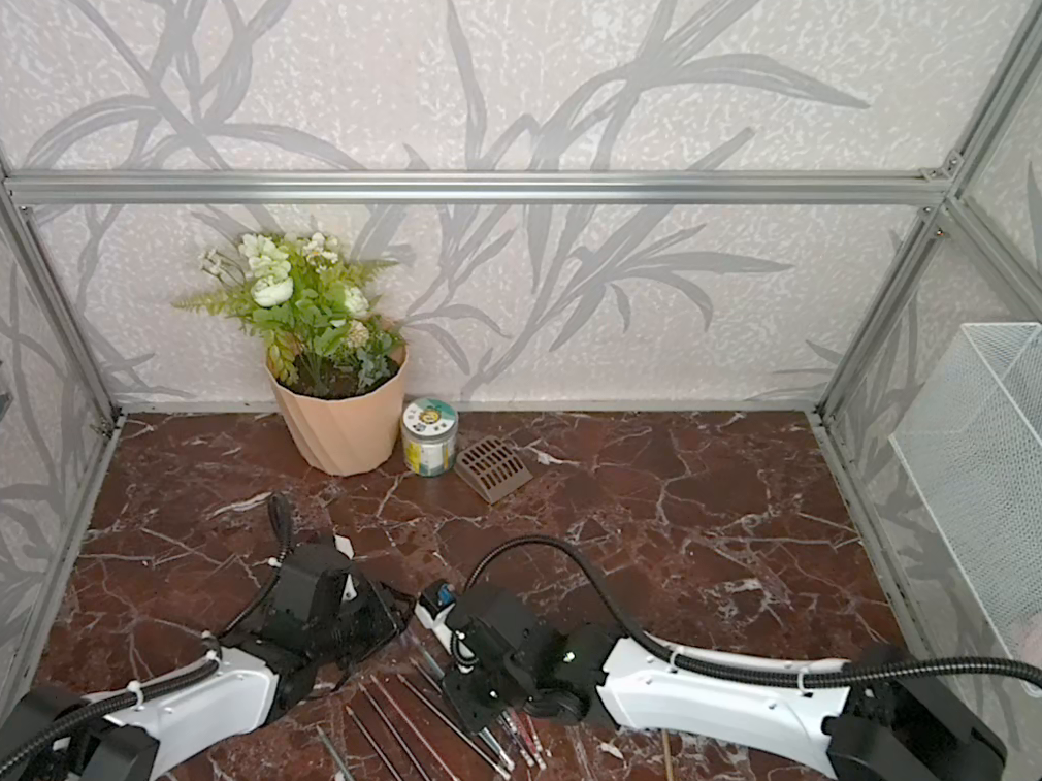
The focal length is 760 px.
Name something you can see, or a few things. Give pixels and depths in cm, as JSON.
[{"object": "blue striped pencil", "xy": [417, 769], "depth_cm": 86.5}, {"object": "red striped pencil", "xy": [420, 737], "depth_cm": 88.7}, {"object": "dark blue pencil", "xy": [388, 767], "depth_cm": 86.6}, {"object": "yellow green tin can", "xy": [429, 426], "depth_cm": 109.2}, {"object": "terracotta pot with plant", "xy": [336, 368], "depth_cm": 105.9}, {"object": "brown slotted plastic piece", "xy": [492, 468], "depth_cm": 112.4}]
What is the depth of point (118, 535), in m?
1.079
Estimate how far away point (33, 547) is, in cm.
106.6
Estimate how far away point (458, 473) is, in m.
1.141
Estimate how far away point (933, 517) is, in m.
0.845
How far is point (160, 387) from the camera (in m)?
1.243
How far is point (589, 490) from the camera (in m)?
1.134
